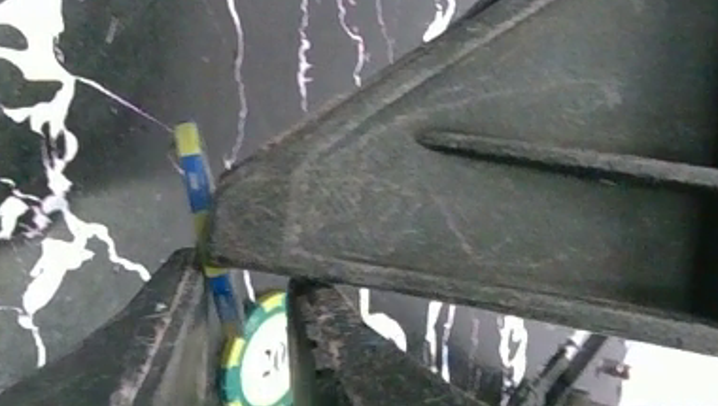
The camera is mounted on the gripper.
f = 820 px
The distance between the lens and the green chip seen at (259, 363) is 23.1 centimeters.
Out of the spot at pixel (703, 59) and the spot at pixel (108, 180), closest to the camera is the spot at pixel (703, 59).
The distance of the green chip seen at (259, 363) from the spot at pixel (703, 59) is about 14.6 centimeters.
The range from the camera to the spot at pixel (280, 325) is 23.6 centimeters.
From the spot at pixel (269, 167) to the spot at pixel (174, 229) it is 8.2 centimeters.
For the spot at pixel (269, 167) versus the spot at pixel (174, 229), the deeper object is the spot at pixel (174, 229).
